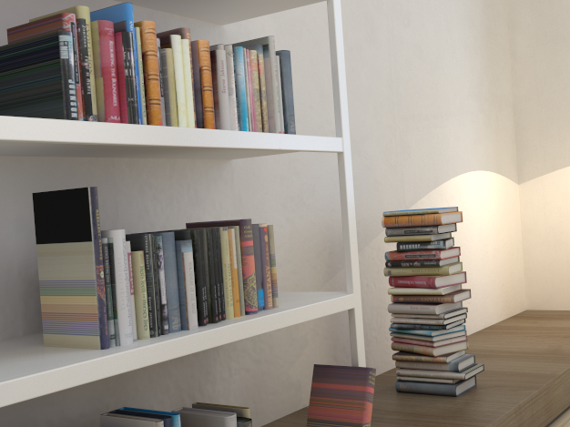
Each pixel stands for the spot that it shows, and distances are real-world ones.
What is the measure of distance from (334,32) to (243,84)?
435 mm

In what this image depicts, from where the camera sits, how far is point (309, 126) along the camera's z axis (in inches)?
121

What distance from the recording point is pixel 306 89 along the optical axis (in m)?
3.08

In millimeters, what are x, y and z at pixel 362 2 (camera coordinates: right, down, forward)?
(335, -908, 3479)

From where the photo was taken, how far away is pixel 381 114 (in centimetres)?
356

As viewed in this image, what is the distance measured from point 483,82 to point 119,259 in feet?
10.9

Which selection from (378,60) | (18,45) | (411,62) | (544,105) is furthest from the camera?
(544,105)

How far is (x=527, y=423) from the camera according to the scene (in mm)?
2835

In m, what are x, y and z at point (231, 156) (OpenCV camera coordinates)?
(-0.17, -0.18, 2.52)

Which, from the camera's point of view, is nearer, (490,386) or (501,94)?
(490,386)

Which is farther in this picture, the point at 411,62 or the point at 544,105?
the point at 544,105

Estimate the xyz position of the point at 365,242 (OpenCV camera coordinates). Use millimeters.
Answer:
(339, 123, 3387)

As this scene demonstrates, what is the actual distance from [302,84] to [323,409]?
127 centimetres

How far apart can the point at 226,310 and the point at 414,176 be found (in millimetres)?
1985

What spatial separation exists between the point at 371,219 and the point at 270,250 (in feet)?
4.34

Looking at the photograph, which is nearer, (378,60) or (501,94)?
(378,60)

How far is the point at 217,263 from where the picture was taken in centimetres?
198

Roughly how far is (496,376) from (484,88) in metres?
1.96

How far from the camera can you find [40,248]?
1.78m

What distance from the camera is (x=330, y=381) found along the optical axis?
94.1 inches

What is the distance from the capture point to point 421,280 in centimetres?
301

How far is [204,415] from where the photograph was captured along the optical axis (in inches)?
80.0

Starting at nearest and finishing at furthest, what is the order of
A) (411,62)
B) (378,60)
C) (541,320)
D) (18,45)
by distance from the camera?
1. (18,45)
2. (378,60)
3. (411,62)
4. (541,320)
